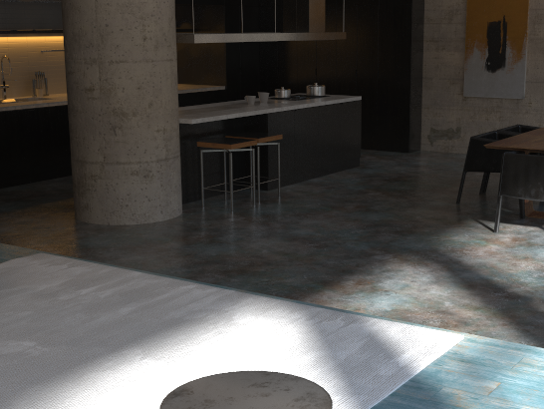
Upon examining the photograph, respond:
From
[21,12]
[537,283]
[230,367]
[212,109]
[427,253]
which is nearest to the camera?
[230,367]

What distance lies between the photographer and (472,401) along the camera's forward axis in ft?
11.2

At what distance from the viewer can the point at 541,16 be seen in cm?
1216

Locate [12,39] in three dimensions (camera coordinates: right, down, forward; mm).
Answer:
(-3369, -2142, 11787)

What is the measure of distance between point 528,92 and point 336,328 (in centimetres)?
911

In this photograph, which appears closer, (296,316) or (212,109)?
(296,316)

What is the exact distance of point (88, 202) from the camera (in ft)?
28.6

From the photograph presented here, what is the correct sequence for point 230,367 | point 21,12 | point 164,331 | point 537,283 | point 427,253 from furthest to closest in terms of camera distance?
point 21,12
point 427,253
point 537,283
point 164,331
point 230,367

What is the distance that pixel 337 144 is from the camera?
1149cm

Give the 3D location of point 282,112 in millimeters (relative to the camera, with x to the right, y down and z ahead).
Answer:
(126, -1076, 10382)

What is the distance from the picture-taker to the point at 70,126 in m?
8.78

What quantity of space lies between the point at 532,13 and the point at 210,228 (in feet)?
20.9

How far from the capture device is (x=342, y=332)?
4192 millimetres

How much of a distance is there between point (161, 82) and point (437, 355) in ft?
17.6

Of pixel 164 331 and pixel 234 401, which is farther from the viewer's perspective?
pixel 164 331

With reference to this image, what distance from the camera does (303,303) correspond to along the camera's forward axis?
4.67 meters

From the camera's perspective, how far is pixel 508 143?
859 cm

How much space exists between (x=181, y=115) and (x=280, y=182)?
162 centimetres

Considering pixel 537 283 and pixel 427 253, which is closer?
pixel 537 283

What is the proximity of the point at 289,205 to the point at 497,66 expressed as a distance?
4822 mm

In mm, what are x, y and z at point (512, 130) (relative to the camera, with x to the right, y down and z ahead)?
(2804, -865, 10179)

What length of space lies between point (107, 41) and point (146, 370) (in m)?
5.14

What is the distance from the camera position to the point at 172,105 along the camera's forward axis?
8.78 metres
